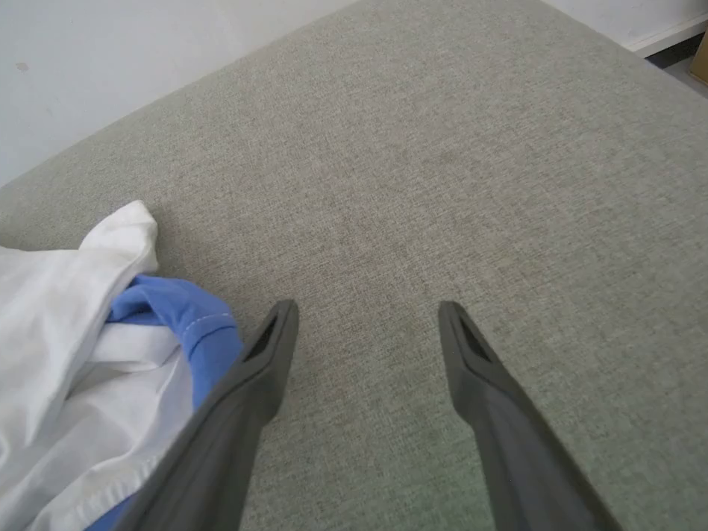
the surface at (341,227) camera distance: 174 millimeters
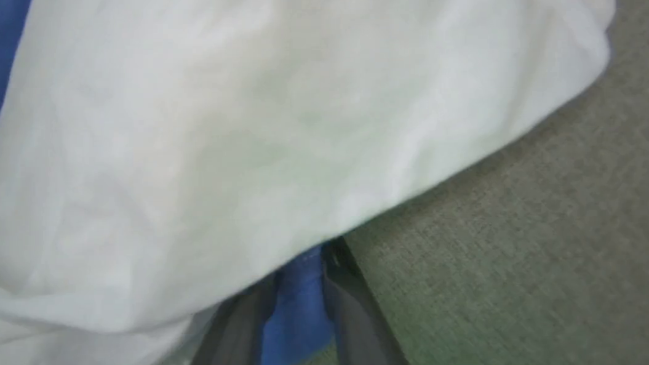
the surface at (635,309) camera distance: 89 millimeters
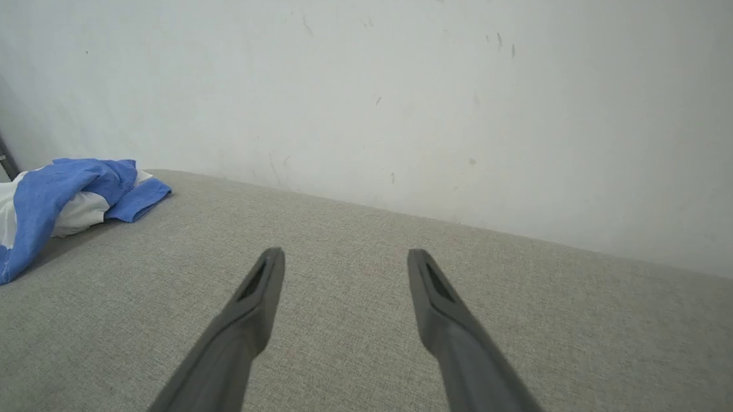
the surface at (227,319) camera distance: 76 millimeters
